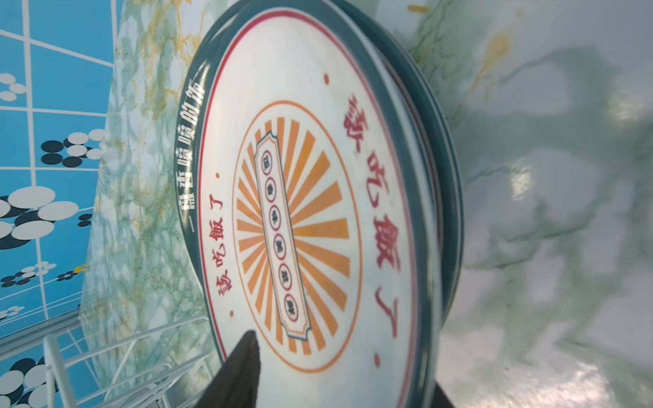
Would the spot at (x=515, y=217) be farther from the viewpoint than the spot at (x=238, y=306)? -> no
distance camera the spot at (x=120, y=52)
[cm] No need to be exact. -> 31 centimeters
please estimate depth for the spot at (x=1, y=121)
[cm] No need to be exact. -> 35 centimeters
